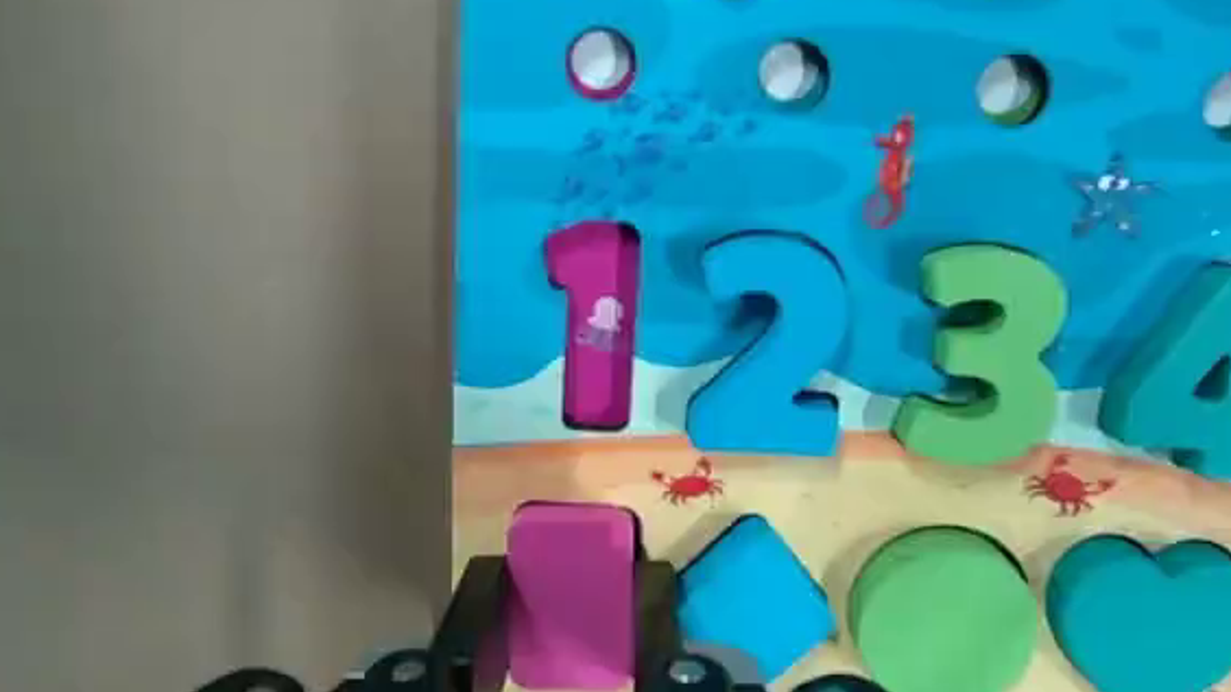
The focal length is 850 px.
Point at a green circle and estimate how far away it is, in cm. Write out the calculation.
Pixel: (939, 610)
Edge pixels: (862, 659), (1022, 578)
Size in the image = sqrt((1022 - 862)^2 + (659 - 578)^2) = 179 px
Real size: about 3.5 cm
Distance from the camera = focal length * real size / size in the image = 850 * 3.5 / 179 = 16.6 cm
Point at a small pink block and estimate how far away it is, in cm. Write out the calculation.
Pixel: (570, 551)
Edge pixels: (569, 688), (572, 505)
Size in the image = sqrt((572 - 569)^2 + (688 - 505)^2) = 183 px
Real size: about 3.4 cm
Distance from the camera = focal length * real size / size in the image = 850 * 3.4 / 183 = 15.8 cm
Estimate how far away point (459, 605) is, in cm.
12.9
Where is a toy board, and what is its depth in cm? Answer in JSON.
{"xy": [887, 147], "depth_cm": 15.6}
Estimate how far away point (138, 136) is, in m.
0.162
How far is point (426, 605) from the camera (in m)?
0.179
